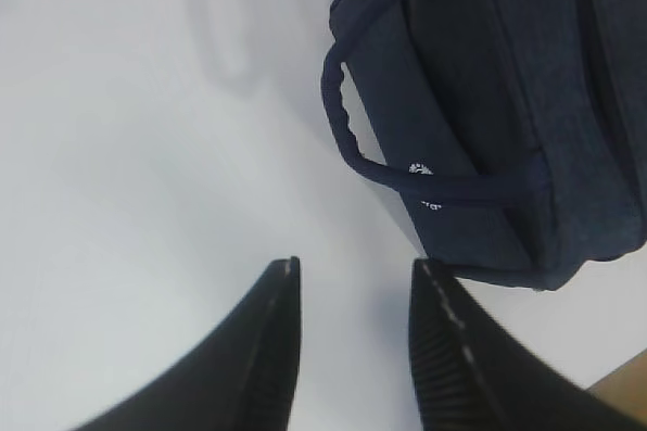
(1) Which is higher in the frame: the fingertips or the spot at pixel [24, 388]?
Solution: the fingertips
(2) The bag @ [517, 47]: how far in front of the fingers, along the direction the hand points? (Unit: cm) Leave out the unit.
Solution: 9.5
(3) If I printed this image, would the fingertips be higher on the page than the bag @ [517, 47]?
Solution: no
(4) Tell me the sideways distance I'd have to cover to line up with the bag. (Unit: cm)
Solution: right by 5.9
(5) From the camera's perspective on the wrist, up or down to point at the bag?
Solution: up
